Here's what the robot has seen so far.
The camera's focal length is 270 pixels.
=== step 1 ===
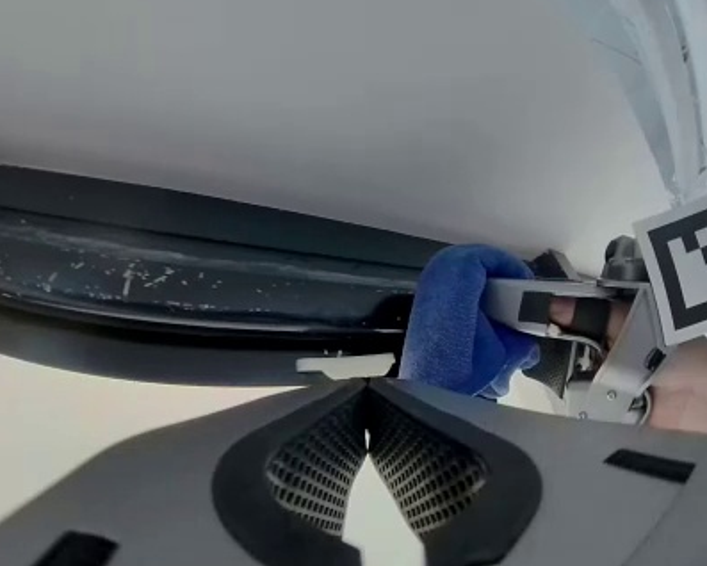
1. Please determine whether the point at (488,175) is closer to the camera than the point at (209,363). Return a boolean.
False
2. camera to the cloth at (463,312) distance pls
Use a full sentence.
Along the camera's viewing axis, the cloth at (463,312) is 15.8 centimetres out.
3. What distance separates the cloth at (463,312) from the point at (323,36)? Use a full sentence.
As the crow flies, the cloth at (463,312) to the point at (323,36) is 20.5 centimetres.
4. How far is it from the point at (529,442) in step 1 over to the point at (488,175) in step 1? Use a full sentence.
The straight-line distance between the point at (529,442) in step 1 and the point at (488,175) in step 1 is 28.8 centimetres.
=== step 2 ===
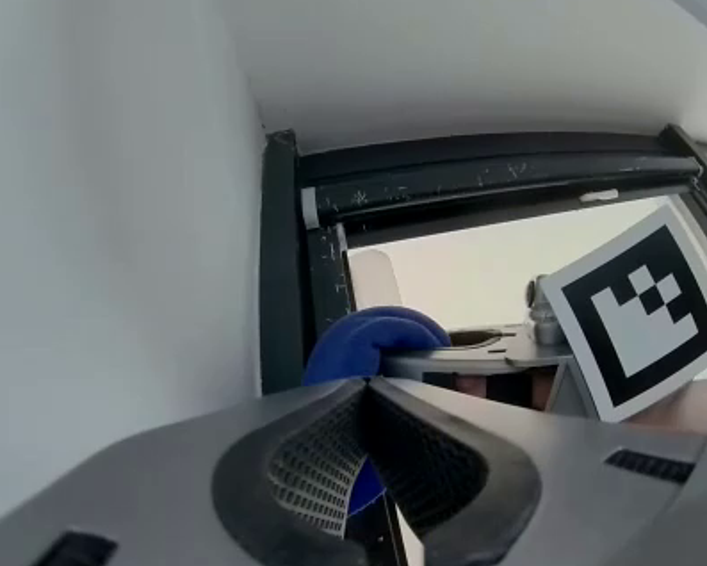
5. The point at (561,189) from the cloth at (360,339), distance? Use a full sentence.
Going straight from the point at (561,189) to the cloth at (360,339) covers 34.2 centimetres.
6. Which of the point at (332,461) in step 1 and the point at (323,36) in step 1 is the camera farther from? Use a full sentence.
Checking the point at (332,461) in step 1 against the point at (323,36) in step 1, the farther from the camera turns out to be the point at (323,36) in step 1.
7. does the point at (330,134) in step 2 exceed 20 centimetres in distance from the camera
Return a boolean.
True
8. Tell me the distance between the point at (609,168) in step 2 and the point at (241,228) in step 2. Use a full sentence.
Measured point to point, the point at (609,168) in step 2 and the point at (241,228) in step 2 are 50.3 centimetres apart.
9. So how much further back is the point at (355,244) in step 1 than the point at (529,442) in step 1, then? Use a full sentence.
The front-to-back separation from the point at (529,442) in step 1 back to the point at (355,244) in step 1 is 23.7 centimetres.
